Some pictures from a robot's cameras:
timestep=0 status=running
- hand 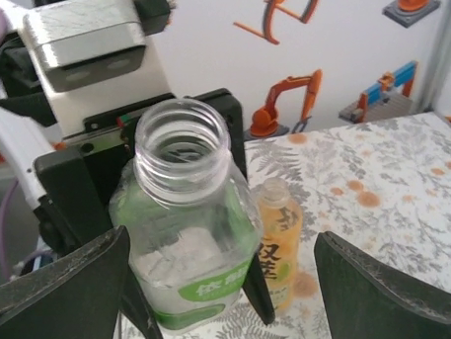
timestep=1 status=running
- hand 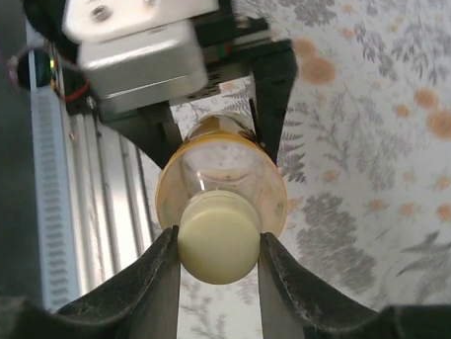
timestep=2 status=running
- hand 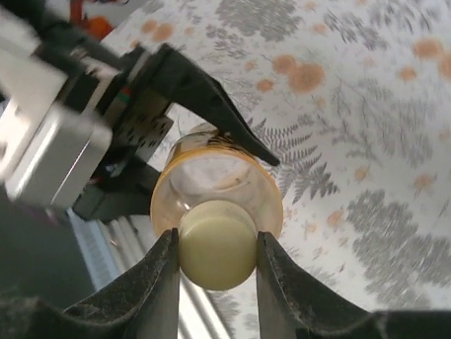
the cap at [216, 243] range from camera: 13.4 centimeters
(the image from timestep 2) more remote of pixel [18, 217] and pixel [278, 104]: Pixel [18, 217]
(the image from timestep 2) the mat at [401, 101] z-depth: 44.2 centimeters
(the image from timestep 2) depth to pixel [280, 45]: 54.8 centimeters
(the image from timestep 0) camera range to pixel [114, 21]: 15.3 centimeters
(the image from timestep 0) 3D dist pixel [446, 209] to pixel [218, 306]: 59.0 centimeters
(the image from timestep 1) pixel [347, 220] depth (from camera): 44.2 centimeters
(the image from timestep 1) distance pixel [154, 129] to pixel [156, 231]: 25.2 centimeters
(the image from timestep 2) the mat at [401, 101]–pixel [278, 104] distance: 14.7 centimeters
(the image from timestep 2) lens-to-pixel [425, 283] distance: 35.8 centimeters
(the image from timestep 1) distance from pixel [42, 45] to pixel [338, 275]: 51.4 centimeters
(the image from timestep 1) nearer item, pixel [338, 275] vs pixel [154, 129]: Pixel [154, 129]
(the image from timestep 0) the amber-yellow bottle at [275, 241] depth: 40.9 centimeters
